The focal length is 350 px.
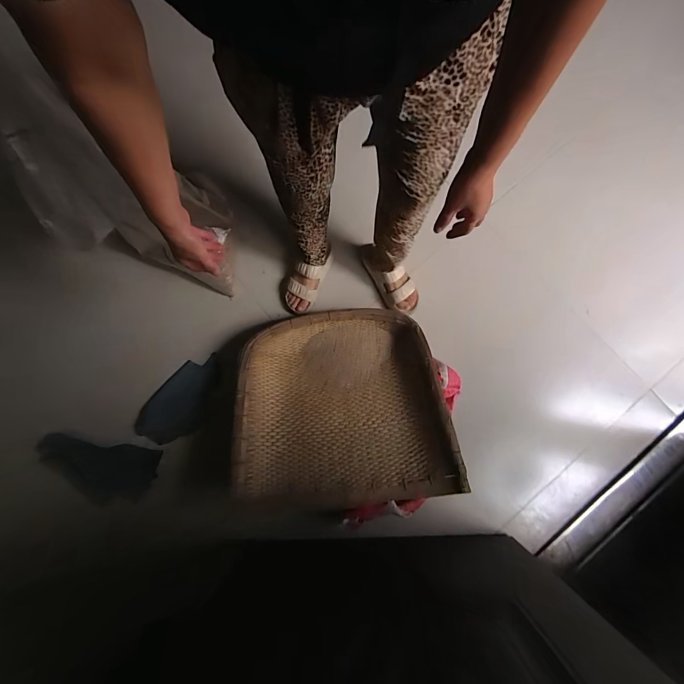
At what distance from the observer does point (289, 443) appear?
101.3 cm

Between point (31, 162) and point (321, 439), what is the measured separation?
918mm

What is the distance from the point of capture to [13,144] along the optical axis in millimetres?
664

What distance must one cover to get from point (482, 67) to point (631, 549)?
4.293ft

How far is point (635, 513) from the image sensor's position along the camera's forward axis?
107.0 centimetres

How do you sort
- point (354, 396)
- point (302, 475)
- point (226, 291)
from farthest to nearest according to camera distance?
point (226, 291)
point (354, 396)
point (302, 475)

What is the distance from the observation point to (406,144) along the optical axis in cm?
60.1

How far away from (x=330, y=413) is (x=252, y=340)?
329mm

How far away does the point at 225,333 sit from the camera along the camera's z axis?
1.20 metres

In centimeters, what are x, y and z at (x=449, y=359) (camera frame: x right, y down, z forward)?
(44.8, 7.3, 143.6)

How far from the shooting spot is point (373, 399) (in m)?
1.06

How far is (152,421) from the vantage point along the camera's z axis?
112.2cm

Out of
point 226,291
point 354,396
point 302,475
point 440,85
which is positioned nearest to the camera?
point 440,85

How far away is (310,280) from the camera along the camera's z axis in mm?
1140

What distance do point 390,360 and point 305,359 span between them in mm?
275

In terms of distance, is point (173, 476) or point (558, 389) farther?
point (558, 389)

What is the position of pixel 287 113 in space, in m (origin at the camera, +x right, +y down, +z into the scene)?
(-0.085, -0.358, 0.542)

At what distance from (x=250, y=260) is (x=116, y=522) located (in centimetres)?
103.8

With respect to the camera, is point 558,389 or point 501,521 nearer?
point 501,521

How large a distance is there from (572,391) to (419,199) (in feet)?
3.18

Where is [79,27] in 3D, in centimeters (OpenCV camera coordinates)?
(-20.4, -24.4, 26.9)

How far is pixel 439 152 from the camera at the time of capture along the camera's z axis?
612 mm

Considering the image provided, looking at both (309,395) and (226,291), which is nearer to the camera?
(309,395)
